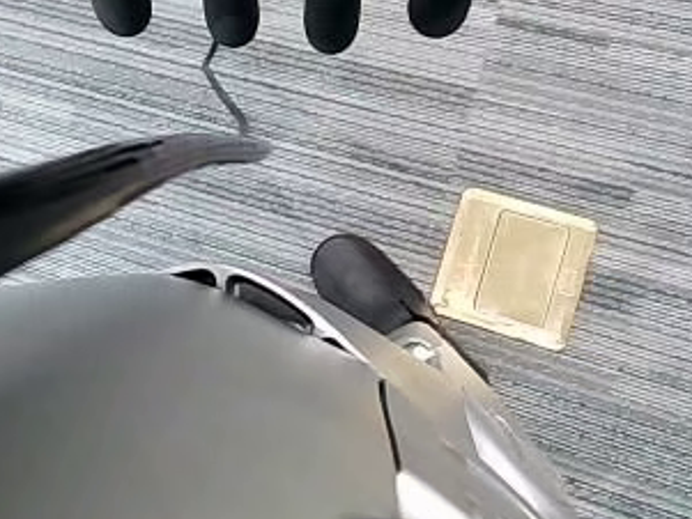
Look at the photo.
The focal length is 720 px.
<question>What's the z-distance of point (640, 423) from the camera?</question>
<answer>59.2cm</answer>
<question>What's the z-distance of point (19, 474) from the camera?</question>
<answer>7.8cm</answer>
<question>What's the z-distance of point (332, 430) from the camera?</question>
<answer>12.8cm</answer>
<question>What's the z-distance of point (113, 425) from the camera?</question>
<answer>9.3cm</answer>
